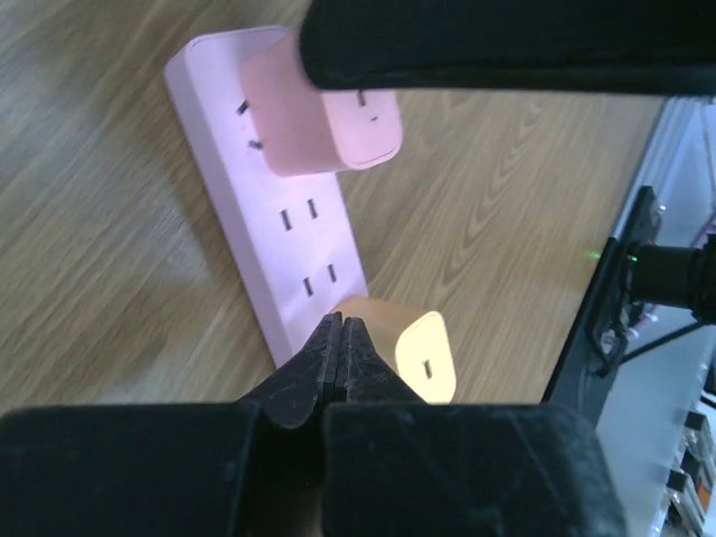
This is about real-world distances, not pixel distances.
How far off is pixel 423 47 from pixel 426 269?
0.620 ft

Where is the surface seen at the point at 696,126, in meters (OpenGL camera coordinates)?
(0.458, 0.202, -0.592)

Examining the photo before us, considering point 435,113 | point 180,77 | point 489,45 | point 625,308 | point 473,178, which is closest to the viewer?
point 489,45

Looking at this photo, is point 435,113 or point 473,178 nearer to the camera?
point 435,113

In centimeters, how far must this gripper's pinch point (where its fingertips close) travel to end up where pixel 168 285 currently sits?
6.9

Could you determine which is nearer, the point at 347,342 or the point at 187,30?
the point at 347,342

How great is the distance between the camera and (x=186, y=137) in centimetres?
16.1

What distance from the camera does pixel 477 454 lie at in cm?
3.2

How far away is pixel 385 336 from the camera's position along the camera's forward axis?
0.154 meters

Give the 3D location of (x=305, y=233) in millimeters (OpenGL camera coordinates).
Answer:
(-21, 16, -168)

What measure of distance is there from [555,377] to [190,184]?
1.192ft

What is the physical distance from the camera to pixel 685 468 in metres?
0.771

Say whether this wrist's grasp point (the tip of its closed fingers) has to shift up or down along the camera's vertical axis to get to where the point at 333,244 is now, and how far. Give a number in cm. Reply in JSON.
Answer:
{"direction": "up", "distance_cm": 2.8}

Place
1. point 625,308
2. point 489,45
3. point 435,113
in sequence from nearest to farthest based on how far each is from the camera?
point 489,45
point 435,113
point 625,308

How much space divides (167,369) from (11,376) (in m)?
0.047

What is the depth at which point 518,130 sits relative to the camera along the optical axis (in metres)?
0.309

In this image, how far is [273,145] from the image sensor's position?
146 millimetres

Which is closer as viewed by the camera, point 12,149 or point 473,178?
point 12,149

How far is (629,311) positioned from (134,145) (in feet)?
1.633

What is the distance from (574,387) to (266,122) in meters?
0.402

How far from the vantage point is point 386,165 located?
230 millimetres

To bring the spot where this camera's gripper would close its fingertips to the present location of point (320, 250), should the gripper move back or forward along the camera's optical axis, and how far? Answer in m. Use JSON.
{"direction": "forward", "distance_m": 0.024}

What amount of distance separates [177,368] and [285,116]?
10.4cm

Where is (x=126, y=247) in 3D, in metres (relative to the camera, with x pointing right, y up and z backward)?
(-0.082, 0.009, -0.153)

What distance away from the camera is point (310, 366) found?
9.8 cm

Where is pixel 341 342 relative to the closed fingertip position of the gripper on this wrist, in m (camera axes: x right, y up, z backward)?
(0.001, -0.002, 0.034)

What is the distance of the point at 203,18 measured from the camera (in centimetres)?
16.0
